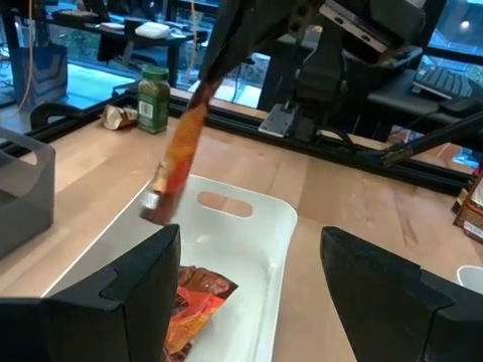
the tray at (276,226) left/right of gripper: Right
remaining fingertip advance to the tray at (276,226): 190 millimeters
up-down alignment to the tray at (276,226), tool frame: Down: 92 millimeters
